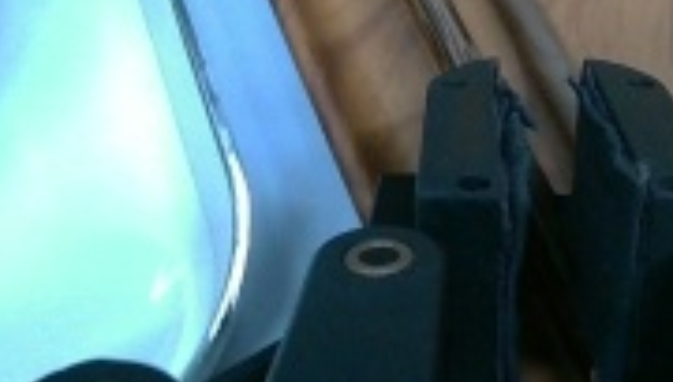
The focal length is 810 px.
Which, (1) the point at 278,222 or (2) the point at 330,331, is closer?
(2) the point at 330,331

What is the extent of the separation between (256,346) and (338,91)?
3.7 cm

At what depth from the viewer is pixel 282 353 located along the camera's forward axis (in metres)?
0.062

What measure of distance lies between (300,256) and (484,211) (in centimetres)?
5.0

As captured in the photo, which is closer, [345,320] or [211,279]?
[345,320]

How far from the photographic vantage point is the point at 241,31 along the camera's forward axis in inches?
5.28

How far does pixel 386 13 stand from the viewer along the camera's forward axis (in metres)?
0.128

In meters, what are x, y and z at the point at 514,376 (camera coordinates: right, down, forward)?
(0.018, 0.018, 0.080)

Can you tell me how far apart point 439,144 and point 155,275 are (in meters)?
0.056

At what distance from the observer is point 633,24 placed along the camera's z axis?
4.70 inches

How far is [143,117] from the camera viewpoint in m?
0.131

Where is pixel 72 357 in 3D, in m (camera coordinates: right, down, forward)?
(-0.035, 0.022, 0.118)

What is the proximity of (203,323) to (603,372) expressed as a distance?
2.26 inches

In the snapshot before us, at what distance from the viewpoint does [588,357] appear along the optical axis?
0.290ft

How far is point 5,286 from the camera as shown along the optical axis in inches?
4.89

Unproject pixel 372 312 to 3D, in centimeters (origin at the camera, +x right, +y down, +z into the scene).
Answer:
(0.3, 0.9, 6.5)

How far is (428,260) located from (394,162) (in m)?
0.048

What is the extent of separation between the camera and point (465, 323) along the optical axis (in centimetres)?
7.8

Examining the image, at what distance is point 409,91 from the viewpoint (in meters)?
0.121
